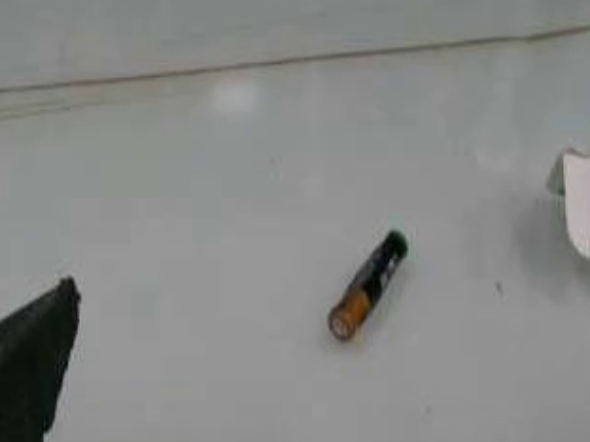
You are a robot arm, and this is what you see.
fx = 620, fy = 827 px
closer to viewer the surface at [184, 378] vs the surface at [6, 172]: The surface at [184, 378]
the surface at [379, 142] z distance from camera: 0.27 m
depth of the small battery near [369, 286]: 0.20 m
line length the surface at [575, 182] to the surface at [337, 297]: 0.09 m
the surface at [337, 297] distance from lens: 0.21 m
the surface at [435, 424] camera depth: 0.17 m
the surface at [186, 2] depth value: 0.40 m
